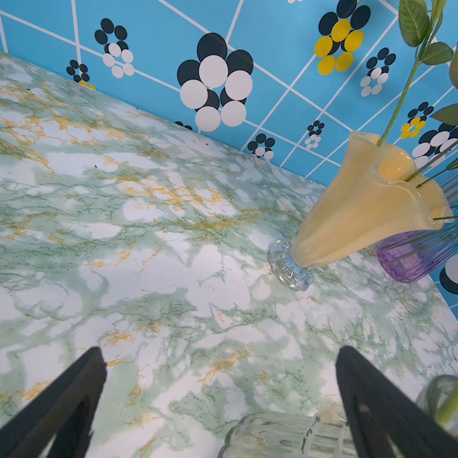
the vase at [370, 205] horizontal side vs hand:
right
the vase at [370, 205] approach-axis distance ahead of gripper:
206 millimetres
